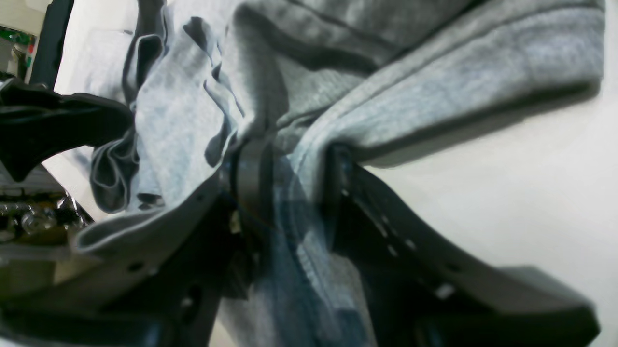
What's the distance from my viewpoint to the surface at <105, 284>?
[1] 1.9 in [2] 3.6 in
[1] 1.9 in
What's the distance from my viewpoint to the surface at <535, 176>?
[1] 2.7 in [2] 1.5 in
[1] 2.7 in
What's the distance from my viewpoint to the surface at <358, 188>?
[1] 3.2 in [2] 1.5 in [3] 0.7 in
[1] 3.2 in
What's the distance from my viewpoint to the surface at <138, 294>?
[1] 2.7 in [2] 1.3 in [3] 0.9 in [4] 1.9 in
[4] 1.9 in
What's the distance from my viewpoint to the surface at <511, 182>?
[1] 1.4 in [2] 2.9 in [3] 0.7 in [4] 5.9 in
[2] 2.9 in
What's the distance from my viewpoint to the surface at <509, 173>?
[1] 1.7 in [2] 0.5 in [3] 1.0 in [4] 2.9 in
[4] 2.9 in
